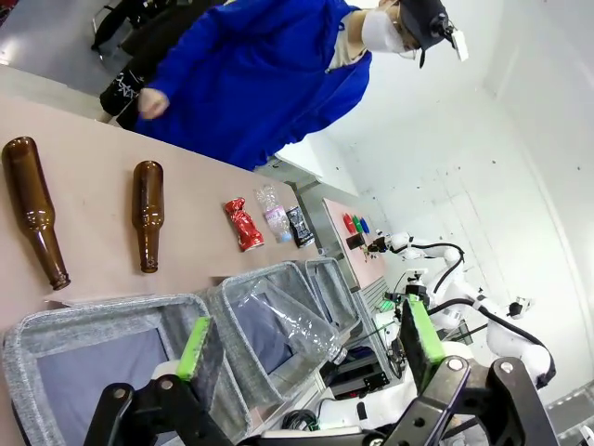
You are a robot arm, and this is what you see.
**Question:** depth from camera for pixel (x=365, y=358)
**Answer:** 93.5 inches

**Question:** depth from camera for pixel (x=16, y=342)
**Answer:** 8.3 inches

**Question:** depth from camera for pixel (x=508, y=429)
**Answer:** 2.8 inches

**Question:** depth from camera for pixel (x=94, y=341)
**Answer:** 13.8 inches

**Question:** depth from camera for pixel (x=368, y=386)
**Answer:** 76.8 inches

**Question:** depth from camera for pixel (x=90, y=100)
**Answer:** 57.6 inches

